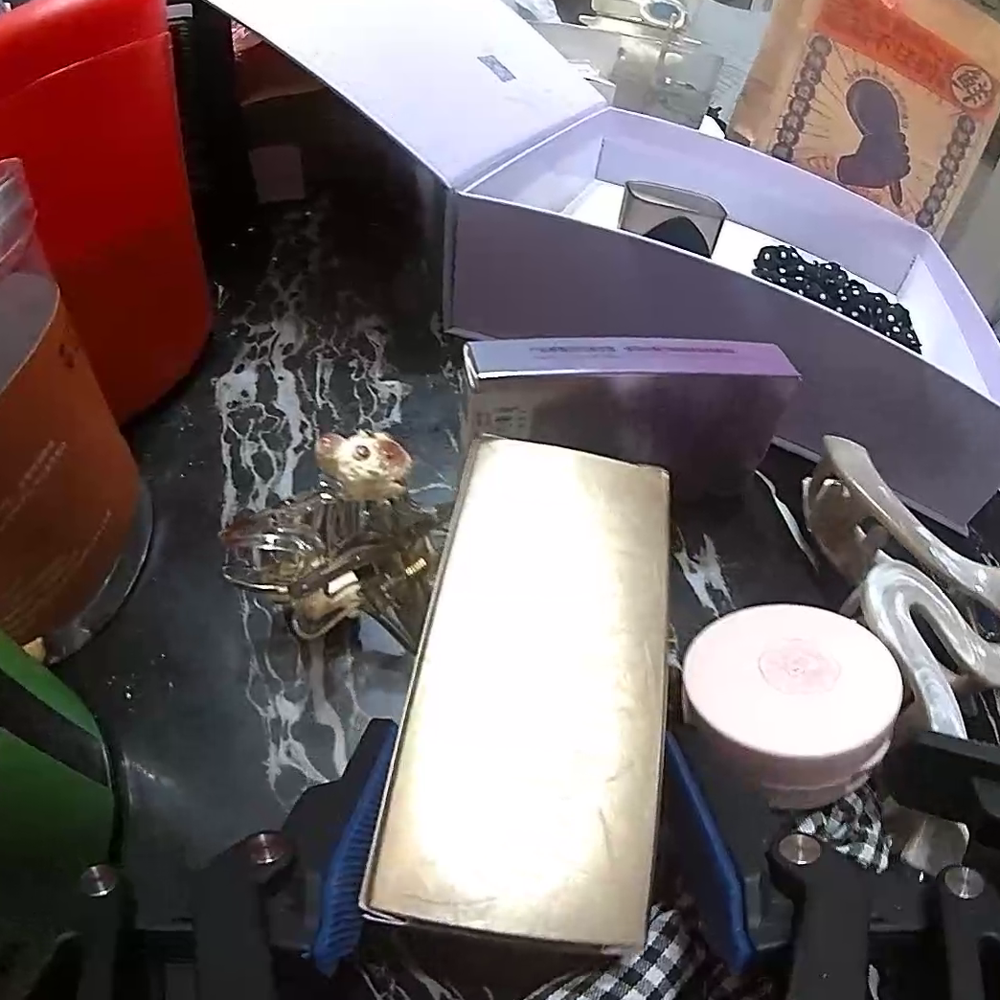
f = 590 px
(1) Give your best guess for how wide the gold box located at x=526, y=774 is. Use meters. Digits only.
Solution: 0.043
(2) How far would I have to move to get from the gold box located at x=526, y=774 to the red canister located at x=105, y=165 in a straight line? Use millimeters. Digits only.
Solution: 184
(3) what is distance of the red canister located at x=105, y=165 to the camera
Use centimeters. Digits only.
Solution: 9.8
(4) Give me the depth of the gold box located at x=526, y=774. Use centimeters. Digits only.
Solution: 9.0
